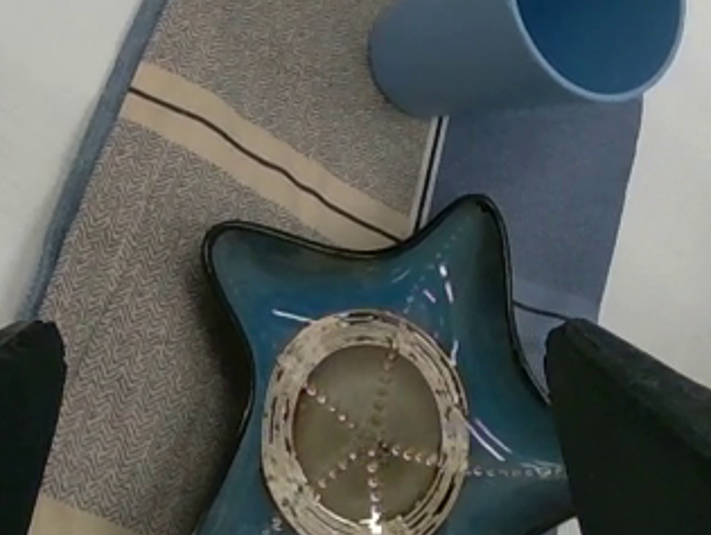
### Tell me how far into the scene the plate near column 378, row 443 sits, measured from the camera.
37.6cm

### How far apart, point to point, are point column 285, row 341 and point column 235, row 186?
6.7cm

